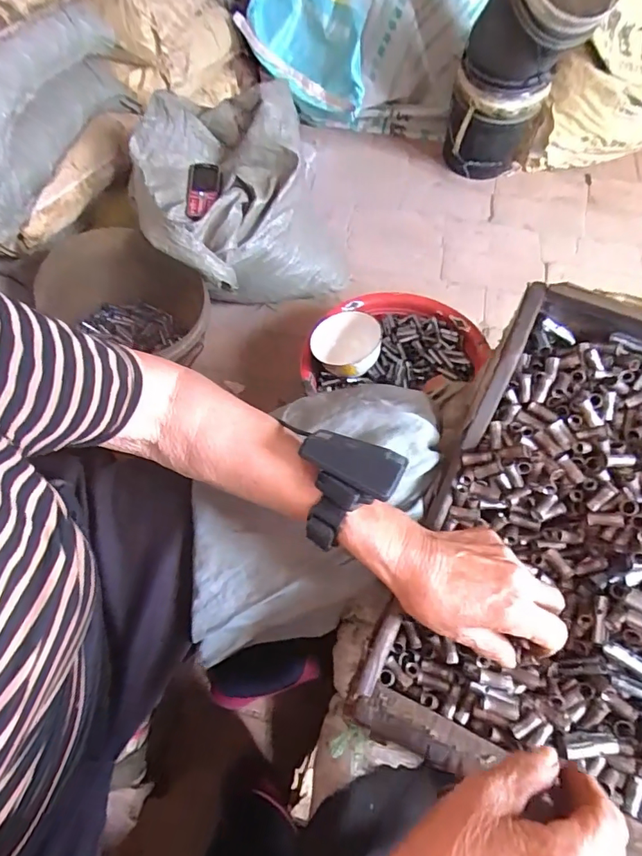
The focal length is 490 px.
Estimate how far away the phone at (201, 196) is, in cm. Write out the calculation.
Edges: (202, 163), (196, 221)
Physical size across the view ≈ 10.3 cm
Size in the image = √((202 − 196)² + (221 − 163)²) = 58 px
Depth = focal length × physical size ÷ size in the image = 490 × 10.3 ÷ 58 = 87.0 cm
